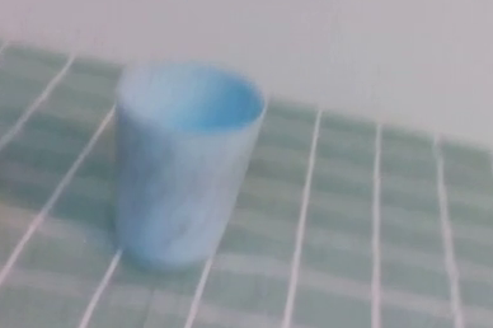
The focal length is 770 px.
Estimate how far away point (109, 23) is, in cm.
56.6
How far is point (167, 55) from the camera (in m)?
0.578
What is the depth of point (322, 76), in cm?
58.2
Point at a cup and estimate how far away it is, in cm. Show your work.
Position in the image: (188, 116)
Opposite edges: (190, 64), (190, 263)
Span in the image = 263 - 64 = 199 px
Physical span ≈ 10.7 cm
Depth = focal length · physical span / span in the image = 770 · 10.7 / 199 = 41.4 cm
